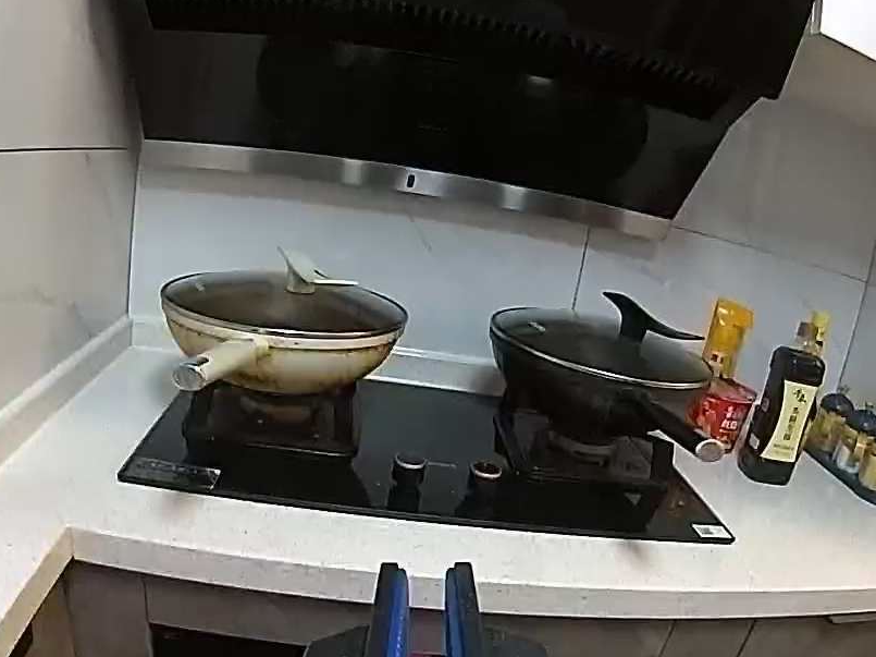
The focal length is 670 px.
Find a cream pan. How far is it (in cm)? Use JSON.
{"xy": [283, 343], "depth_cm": 72.4}
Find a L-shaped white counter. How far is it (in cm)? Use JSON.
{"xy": [805, 561], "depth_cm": 77.1}
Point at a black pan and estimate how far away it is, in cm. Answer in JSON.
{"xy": [599, 354], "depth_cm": 82.2}
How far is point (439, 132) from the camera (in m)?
0.954
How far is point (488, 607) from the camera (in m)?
0.663
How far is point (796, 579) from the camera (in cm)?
72.6
